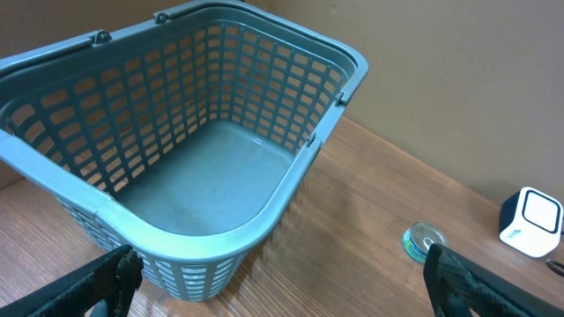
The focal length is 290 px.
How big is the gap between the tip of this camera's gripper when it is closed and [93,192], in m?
0.159

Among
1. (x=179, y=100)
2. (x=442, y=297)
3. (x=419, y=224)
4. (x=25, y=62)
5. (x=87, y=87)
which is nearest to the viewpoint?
(x=442, y=297)

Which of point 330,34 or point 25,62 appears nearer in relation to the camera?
point 25,62

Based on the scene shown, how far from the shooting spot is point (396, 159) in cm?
74.9

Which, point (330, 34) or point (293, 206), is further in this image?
point (330, 34)

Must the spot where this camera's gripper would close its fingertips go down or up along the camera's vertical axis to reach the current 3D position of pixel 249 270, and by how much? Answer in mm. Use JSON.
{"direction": "down", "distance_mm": 149}

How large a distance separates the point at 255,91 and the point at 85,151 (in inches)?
12.56

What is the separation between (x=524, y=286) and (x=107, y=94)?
0.805 m

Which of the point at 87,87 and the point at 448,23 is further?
the point at 448,23

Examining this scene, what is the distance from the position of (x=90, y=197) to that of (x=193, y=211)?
306 mm

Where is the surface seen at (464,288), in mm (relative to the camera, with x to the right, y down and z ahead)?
(48, 34, 74)

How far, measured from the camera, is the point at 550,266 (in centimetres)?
60.2

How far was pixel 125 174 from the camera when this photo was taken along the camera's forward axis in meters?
0.462

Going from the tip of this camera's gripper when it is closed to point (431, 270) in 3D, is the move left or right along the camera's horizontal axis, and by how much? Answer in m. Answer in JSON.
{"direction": "right", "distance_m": 0.049}

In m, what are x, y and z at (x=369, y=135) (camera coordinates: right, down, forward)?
(0.244, -0.067, 0.800)

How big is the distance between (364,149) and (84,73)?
0.617 m

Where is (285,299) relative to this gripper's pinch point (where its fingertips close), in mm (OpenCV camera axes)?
(6, 187, 350)

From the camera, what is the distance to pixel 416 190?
0.681 meters

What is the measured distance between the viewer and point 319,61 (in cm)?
49.0

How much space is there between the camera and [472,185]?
29.02 inches

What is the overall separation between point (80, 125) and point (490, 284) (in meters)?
0.423

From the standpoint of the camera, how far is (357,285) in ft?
1.594

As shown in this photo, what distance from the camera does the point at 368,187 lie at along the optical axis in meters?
0.654

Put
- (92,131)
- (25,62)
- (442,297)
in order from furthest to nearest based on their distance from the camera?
(92,131), (25,62), (442,297)

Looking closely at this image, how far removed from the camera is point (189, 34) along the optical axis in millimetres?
467

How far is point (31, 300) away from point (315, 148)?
9.21 inches

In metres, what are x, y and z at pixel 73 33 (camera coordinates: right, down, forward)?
(-0.326, -0.197, 0.441)
